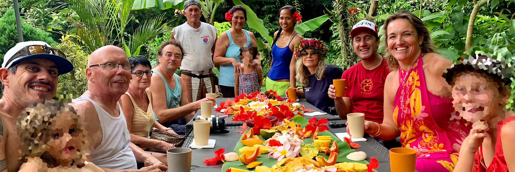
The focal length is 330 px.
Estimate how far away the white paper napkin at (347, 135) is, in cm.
207.4
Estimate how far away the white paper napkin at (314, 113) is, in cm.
292.8
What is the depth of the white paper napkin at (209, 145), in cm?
197.3
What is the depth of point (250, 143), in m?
1.899
